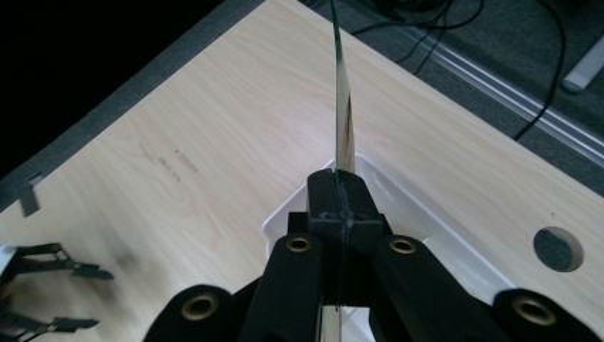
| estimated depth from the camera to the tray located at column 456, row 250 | 29.3 centimetres |
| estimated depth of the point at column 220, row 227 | 39.4 centimetres |
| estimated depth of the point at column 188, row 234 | 39.7 centimetres |
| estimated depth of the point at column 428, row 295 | 5.6 centimetres |
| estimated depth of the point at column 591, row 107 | 105.7 centimetres |
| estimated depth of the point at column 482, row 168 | 38.1 centimetres |
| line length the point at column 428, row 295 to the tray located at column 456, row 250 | 27.3 centimetres |
